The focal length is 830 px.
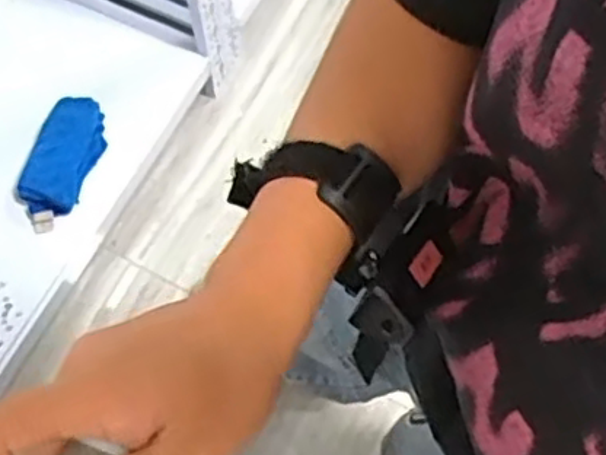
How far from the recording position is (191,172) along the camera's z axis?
1.476 meters

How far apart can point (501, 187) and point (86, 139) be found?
1050mm

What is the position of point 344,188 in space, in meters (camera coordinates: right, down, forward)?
(0.018, -0.017, 0.364)

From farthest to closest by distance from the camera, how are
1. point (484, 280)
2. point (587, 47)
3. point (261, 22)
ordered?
point (261, 22) > point (484, 280) > point (587, 47)

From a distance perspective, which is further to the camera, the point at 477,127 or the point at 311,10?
the point at 311,10

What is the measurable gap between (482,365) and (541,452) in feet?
0.130

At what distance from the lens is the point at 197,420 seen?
1.007 ft

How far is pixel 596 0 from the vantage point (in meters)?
0.256

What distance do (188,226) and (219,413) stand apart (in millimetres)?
1159

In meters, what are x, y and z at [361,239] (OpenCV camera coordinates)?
(0.027, 0.005, 0.377)

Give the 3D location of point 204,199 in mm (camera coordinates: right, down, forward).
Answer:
(-176, -51, 1465)

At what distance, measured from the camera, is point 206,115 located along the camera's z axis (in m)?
1.548

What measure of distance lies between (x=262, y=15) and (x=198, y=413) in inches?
55.30

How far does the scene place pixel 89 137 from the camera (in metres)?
1.341

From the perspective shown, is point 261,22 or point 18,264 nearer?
point 18,264

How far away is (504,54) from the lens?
0.308 m

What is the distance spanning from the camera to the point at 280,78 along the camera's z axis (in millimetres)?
1577

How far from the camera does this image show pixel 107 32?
1.519 meters

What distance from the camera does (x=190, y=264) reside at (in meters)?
1.430

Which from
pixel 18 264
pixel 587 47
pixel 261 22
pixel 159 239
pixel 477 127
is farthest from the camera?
pixel 261 22

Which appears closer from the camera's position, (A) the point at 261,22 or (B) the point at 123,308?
(B) the point at 123,308

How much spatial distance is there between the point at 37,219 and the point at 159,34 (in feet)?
1.425

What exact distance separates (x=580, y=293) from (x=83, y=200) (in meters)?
1.124
